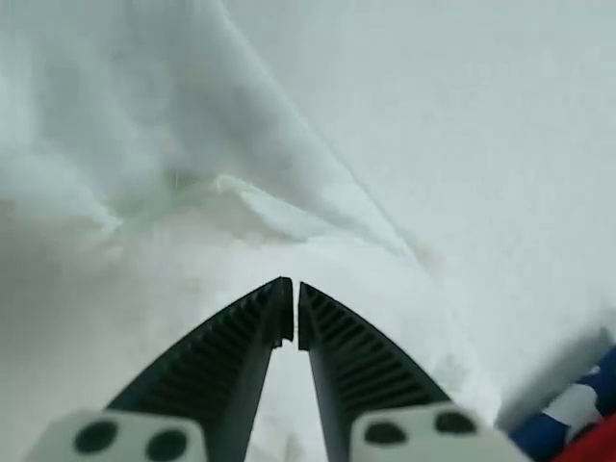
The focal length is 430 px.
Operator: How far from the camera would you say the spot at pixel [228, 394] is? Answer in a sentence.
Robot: The spot at pixel [228, 394] has a depth from the camera of 8.6 centimetres.
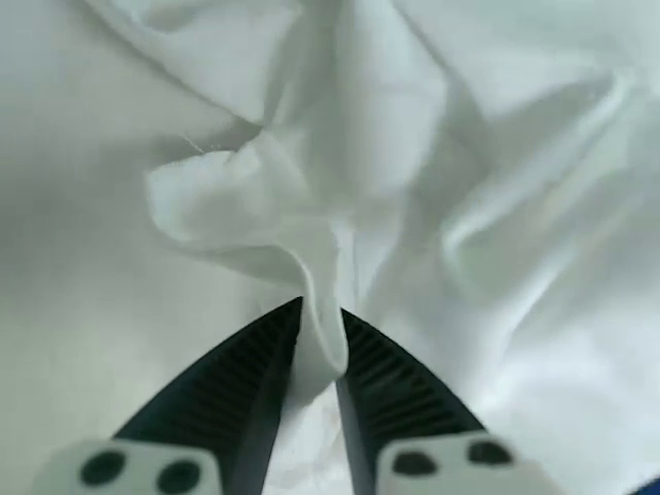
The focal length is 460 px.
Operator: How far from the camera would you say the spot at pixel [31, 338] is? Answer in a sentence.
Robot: The spot at pixel [31, 338] has a depth from the camera of 16.3 centimetres.
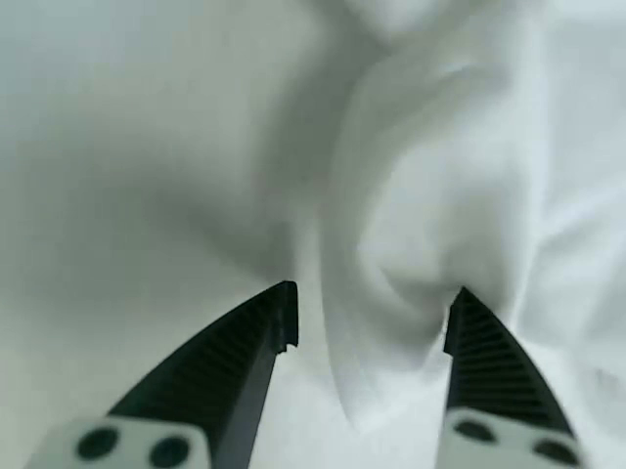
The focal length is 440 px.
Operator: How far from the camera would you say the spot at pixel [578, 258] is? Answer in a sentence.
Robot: The spot at pixel [578, 258] has a depth from the camera of 14.0 centimetres.
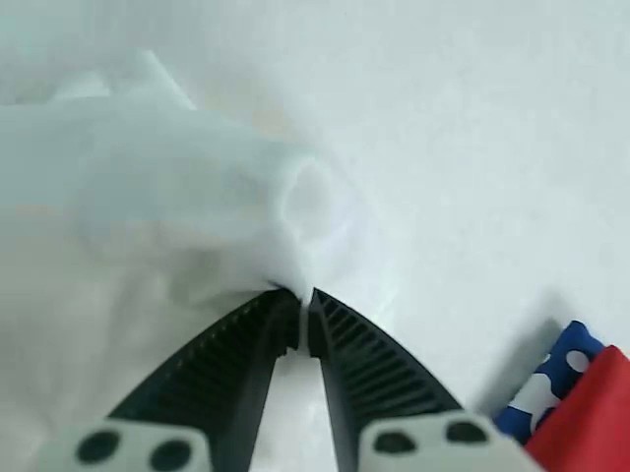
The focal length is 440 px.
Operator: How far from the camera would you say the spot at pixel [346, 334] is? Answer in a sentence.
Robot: The spot at pixel [346, 334] has a depth from the camera of 10.1 centimetres.
